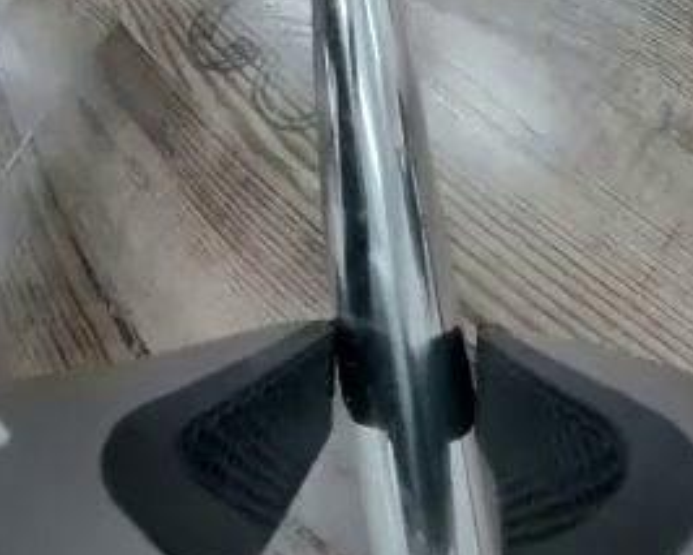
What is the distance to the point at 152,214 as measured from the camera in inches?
6.59

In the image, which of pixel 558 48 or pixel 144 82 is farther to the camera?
pixel 144 82

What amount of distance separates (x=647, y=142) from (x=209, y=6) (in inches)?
8.24

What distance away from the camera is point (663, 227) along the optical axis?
0.354ft

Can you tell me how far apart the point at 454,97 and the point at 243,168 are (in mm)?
87

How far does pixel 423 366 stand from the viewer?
109 mm

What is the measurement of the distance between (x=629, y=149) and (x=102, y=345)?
0.227 meters

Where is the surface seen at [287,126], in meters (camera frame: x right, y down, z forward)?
(-0.025, -0.058, 0.148)

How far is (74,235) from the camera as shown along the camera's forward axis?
0.184 meters

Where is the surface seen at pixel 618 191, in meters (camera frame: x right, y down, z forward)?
(0.091, -0.024, 0.112)

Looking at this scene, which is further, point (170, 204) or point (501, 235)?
point (170, 204)

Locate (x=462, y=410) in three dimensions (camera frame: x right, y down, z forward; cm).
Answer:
(3.1, 3.8, 11.0)

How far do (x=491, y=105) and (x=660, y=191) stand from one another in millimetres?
68

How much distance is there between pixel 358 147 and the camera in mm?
107

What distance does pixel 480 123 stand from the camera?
127 millimetres

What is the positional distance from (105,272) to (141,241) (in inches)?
1.02

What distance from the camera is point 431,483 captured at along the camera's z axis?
0.365ft

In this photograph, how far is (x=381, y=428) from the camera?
4.50 inches

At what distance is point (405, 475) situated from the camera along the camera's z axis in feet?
0.371

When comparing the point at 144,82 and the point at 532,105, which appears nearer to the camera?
the point at 532,105

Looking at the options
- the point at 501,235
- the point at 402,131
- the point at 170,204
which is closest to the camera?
the point at 402,131

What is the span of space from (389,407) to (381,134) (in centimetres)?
7.6

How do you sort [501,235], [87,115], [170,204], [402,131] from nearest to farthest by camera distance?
[402,131] → [501,235] → [170,204] → [87,115]
